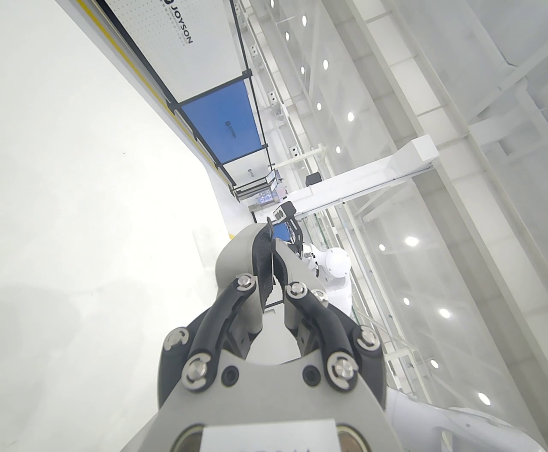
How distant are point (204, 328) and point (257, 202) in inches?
164.81

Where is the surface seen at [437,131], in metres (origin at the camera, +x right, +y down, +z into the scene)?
(2.090, -1.306, 2.333)

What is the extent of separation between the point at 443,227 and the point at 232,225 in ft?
10.062

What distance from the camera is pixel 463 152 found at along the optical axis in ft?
7.376

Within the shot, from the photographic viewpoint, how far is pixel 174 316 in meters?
0.305

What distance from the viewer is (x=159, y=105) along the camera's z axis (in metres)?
1.964

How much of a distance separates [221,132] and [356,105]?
8.188ft

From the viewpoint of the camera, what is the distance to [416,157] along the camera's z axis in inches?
91.13

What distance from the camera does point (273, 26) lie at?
15.003ft

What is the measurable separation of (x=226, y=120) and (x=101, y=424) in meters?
2.946

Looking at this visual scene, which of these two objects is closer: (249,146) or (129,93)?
(129,93)

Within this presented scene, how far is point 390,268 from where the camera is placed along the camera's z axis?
413.6 cm

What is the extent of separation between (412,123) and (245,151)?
2367 mm

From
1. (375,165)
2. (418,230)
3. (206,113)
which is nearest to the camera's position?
(206,113)

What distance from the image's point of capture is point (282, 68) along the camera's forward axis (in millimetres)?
4728

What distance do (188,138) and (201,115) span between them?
1.082 ft

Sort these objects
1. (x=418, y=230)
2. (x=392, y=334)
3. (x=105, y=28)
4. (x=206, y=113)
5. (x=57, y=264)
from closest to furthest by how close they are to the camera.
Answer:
(x=57, y=264) < (x=105, y=28) < (x=206, y=113) < (x=418, y=230) < (x=392, y=334)

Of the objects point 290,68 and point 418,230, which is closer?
point 418,230

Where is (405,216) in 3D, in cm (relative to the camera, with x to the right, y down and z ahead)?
(239.8, -37.2, 337.5)

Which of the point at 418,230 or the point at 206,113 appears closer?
the point at 206,113

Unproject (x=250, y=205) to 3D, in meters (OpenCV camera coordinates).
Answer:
(-0.373, -0.700, 4.299)

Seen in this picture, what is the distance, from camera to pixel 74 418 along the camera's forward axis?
5.51 inches

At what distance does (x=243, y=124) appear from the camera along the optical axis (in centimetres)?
266.3
